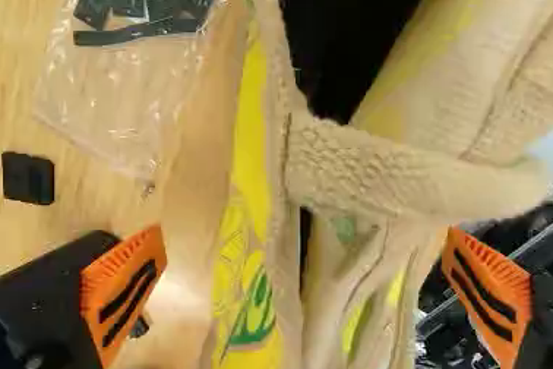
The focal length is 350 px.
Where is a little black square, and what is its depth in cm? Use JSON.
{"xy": [28, 179], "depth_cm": 42.4}
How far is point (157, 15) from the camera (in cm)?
37.2
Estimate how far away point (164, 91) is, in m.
0.391
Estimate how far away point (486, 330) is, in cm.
14.1
